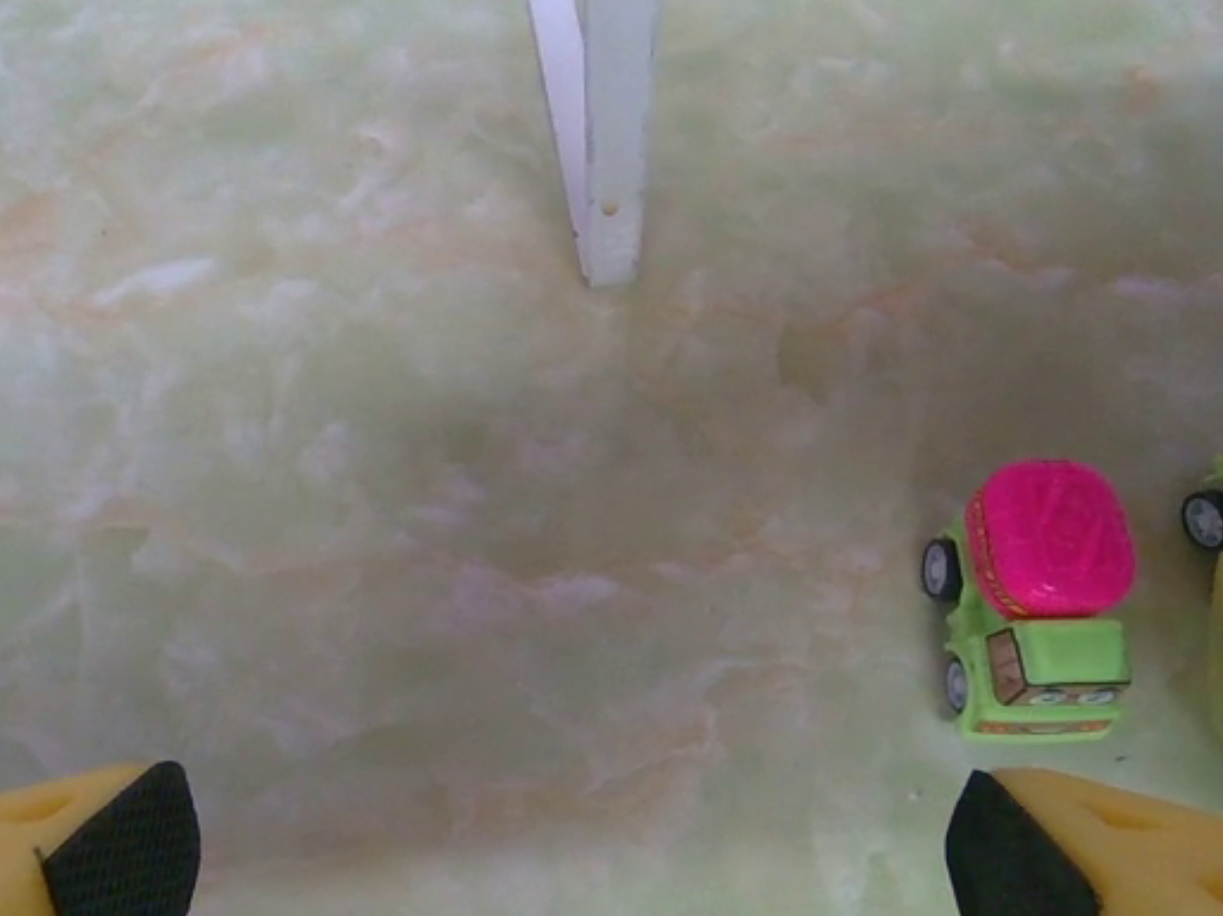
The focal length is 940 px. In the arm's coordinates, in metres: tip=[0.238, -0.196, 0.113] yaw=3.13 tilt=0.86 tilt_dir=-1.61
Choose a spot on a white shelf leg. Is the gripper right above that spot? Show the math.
White shelf leg: at (599, 58)
Where the gripper would land: (561, 776)
Error right in the image ≈ 0.004 m
Error up in the image ≈ 0.107 m
Image right, in the arm's axes = (cos(yaw), sin(yaw)) = (cos(3.13), sin(3.13)) = (-1.000, 0.012)
Image up, in the arm's axes = (-sin(yaw), cos(yaw)) = (-0.012, -1.000)
Move = error right * image right + error up * image up = 0.004 * (-1.000, 0.012) + 0.107 * (-0.012, -1.000) = (-0.005, -0.107) m
New position = tip + move = (0.238, -0.196) + (-0.005, -0.107) = (0.233, -0.303) m
Distance to move = sqrt((-0.005)^2 + (-0.107)^2) = 0.107 m
Lined up (within 0.02 m)? 0.107 >= 0.02, so no
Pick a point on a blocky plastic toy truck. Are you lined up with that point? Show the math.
Blocky plastic toy truck: at (1028, 571)
Where the gripper would land: (561, 776)
Error right in the image ≈ 0.084 m
Error up in the image ≈ 0.036 m
Image right, in the arm's axes = (cos(yaw), sin(yaw)) = (cos(3.13), sin(3.13)) = (-1.000, 0.012)
Image up, in the arm's axes = (-sin(yaw), cos(yaw)) = (-0.012, -1.000)
Move = error right * image right + error up * image up = 0.084 * (-1.000, 0.012) + 0.036 * (-0.012, -1.000) = (-0.084, -0.035) m
New position = tip + move = (0.238, -0.196) + (-0.084, -0.035) = (0.154, -0.231) m
Distance to move = sqrt((-0.084)^2 + (-0.035)^2) = 0.091 m
Lined up (within 0.02 m)? 0.091 >= 0.02, so no
